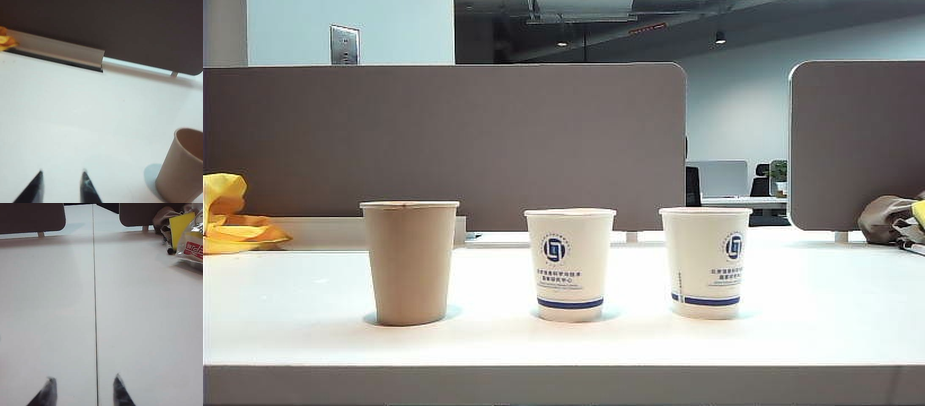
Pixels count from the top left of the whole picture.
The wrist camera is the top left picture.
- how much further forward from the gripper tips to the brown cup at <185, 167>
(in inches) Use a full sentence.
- The forward offset of the brown cup at <185, 167> from the gripper's fingertips along the gripper's axis is 4.1 in.
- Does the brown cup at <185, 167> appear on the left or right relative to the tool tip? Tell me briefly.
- The brown cup at <185, 167> lies to the gripper's right.
